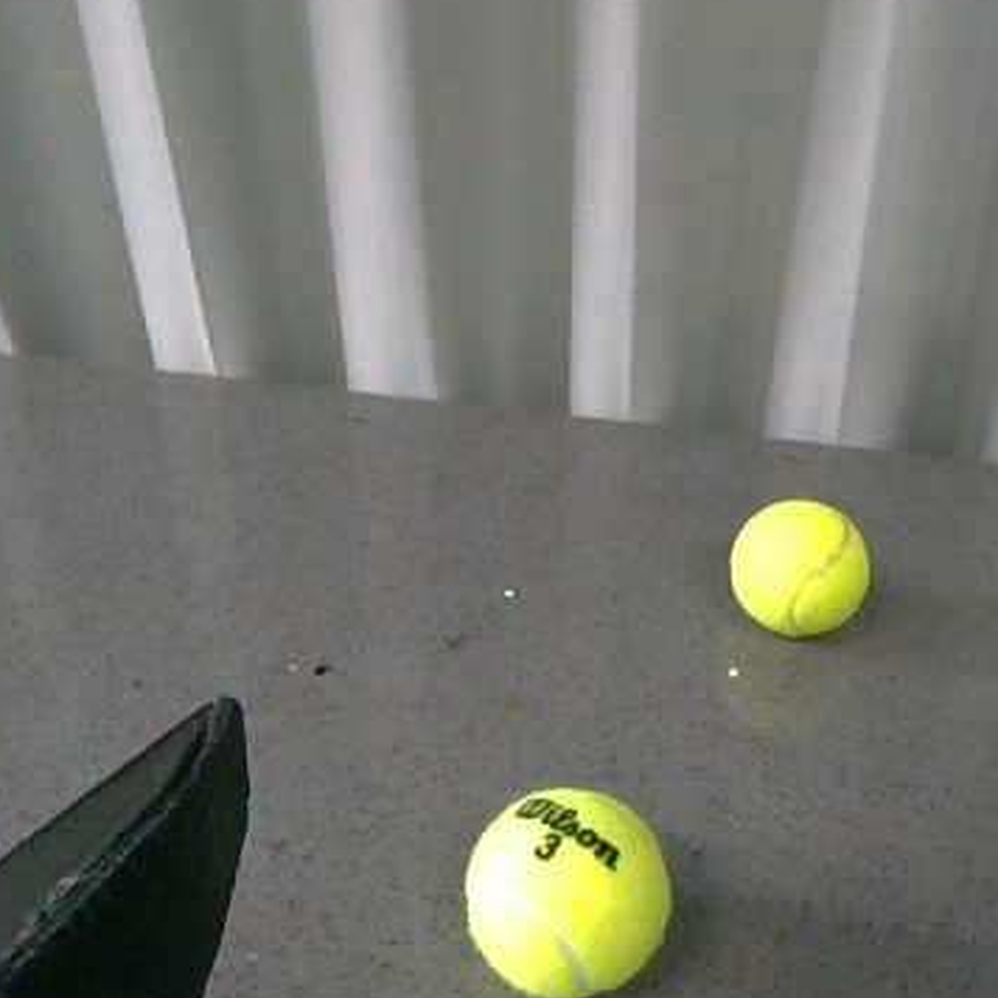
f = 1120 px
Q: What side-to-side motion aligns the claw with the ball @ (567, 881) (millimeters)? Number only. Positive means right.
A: -17
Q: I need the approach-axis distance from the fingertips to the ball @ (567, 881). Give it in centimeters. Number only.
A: 16.7
